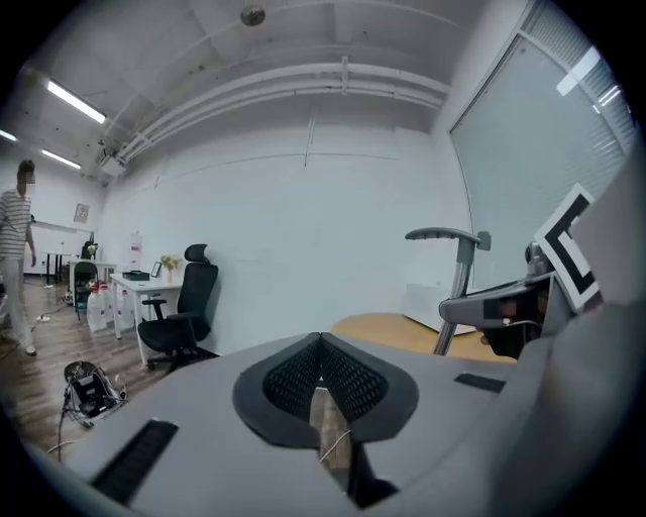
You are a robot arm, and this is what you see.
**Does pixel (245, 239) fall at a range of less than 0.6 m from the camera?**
no

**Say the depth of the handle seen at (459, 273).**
Judging by eye, the handle seen at (459, 273) is 0.14 m from the camera.

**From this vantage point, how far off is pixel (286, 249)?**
Pixel (286, 249) is at a depth of 1.21 m.

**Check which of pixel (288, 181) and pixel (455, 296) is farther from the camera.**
Between pixel (288, 181) and pixel (455, 296), the greater distance from the camera belongs to pixel (288, 181).

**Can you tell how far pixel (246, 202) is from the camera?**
Looking through the camera, pixel (246, 202) is about 1.28 m away.

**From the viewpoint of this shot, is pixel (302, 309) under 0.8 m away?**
no

